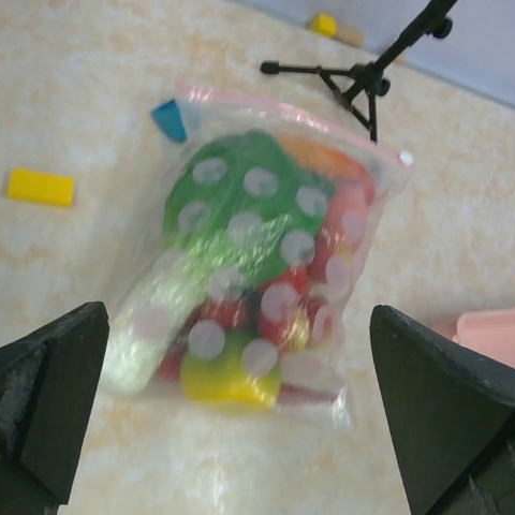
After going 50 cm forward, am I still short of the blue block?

no

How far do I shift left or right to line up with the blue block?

left by 6.9 cm

